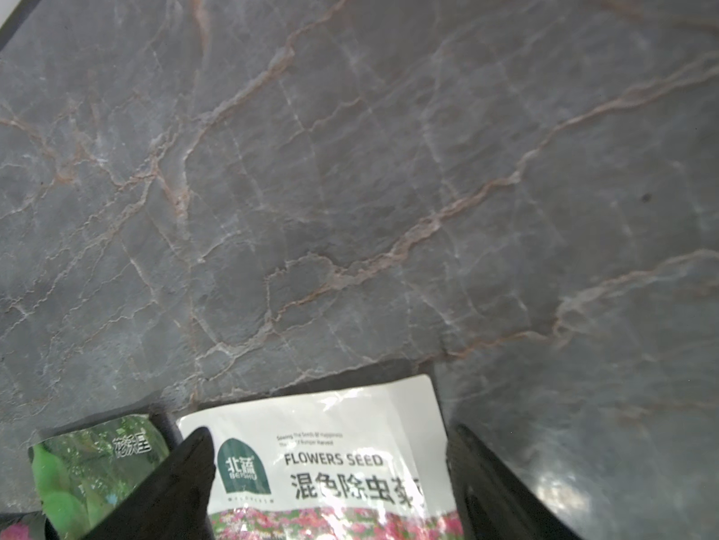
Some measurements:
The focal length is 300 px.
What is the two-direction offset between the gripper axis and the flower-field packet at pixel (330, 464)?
left 0.1 cm, down 2.5 cm
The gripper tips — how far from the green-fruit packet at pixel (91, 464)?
16.0 cm
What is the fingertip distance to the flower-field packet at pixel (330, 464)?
2.7 cm
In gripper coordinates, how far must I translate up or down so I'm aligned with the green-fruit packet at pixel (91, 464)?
down 7.7 cm
